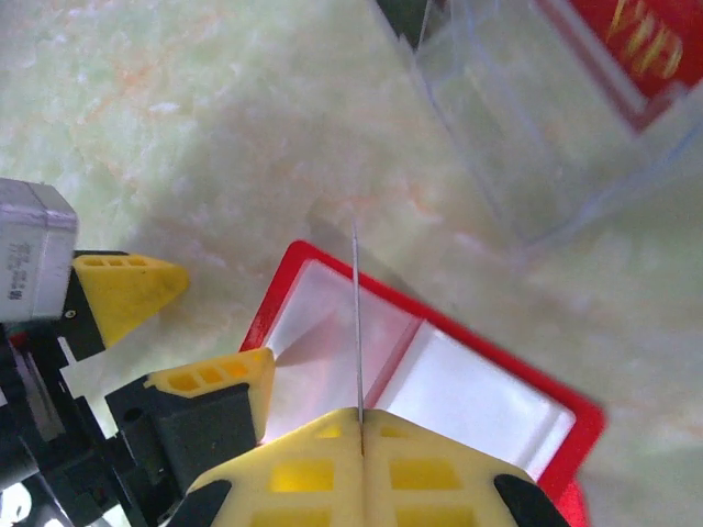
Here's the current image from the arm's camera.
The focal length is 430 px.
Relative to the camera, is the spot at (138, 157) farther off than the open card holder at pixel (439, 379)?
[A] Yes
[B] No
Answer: A
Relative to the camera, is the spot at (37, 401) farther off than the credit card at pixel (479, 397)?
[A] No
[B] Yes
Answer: A
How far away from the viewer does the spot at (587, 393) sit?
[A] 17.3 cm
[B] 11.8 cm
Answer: A
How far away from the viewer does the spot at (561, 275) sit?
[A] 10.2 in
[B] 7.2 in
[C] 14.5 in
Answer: B
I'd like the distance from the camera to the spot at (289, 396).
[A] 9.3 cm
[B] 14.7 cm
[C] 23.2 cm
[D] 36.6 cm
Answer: C
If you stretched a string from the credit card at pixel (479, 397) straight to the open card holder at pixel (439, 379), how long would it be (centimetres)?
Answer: 1.9 cm
